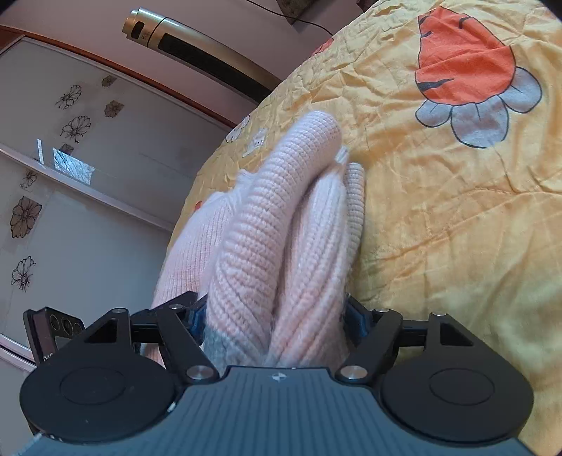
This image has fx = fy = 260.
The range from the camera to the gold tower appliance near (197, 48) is 25.1 in.
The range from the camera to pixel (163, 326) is 3.0 in.
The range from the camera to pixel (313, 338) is 3.9 in.
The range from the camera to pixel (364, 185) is 6.8 in.
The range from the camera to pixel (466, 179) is 4.3 in.
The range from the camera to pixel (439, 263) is 4.3 in.
